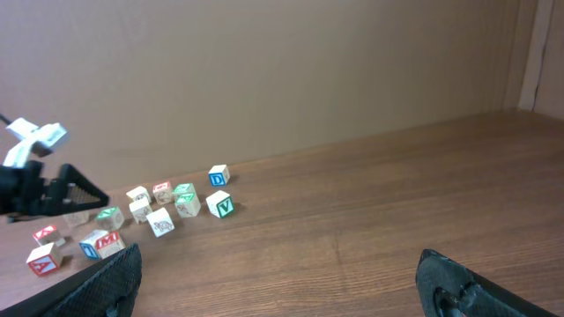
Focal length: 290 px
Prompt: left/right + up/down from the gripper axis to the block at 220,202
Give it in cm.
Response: It's 9 centimetres left and 18 centimetres down.

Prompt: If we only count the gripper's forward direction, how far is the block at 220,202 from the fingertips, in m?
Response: I'd say 0.30 metres.

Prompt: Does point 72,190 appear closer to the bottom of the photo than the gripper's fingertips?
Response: No.

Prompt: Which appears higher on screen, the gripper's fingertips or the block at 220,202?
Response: In the image, the block at 220,202 appears higher than the gripper's fingertips.

